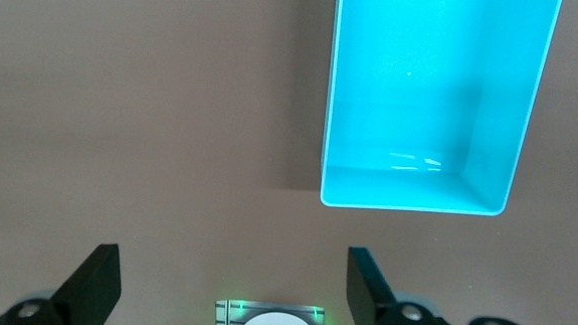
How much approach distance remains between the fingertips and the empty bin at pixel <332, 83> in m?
approximately 0.315 metres

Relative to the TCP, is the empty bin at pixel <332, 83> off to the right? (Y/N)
Y

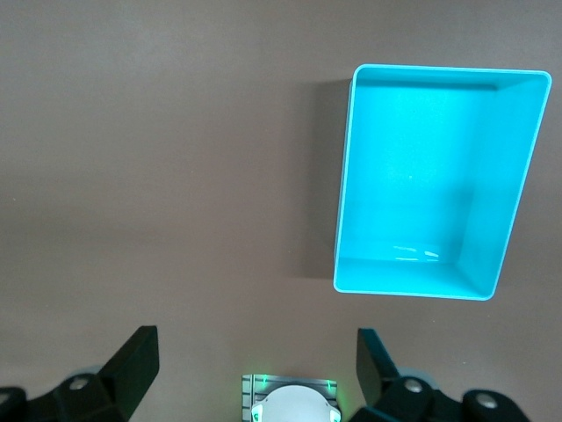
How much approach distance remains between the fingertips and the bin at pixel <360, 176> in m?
approximately 0.408 metres

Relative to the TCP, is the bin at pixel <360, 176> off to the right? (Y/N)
Y

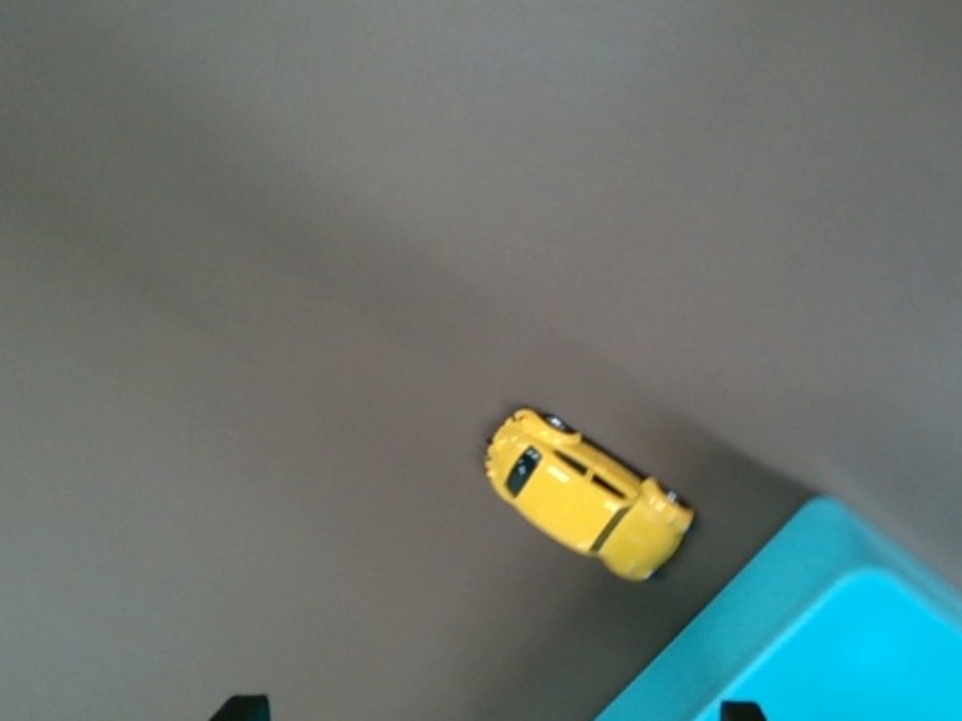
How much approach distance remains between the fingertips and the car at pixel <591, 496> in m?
approximately 0.202 metres

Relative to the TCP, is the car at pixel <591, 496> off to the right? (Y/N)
Y

